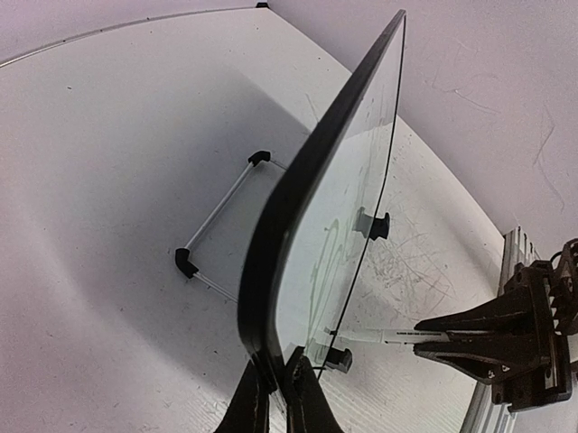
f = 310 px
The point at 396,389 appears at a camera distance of 26.1 cm.
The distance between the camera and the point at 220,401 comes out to 19.9 cm.
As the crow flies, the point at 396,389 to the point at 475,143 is 47.1 cm.
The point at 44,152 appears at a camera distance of 23.1 cm.
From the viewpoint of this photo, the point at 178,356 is 20.4 cm away.
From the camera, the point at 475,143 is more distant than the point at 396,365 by 22.8 cm.
